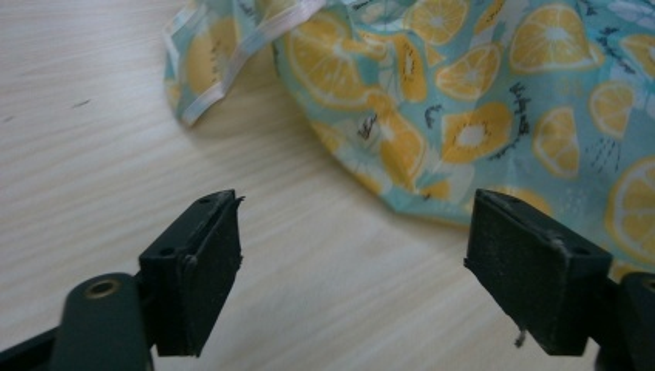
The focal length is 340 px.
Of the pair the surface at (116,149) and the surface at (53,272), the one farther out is the surface at (116,149).
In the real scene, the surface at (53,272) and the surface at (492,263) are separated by 166 millimeters, point to point.
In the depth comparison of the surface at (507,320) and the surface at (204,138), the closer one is the surface at (507,320).
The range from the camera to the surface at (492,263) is 87 millimeters.
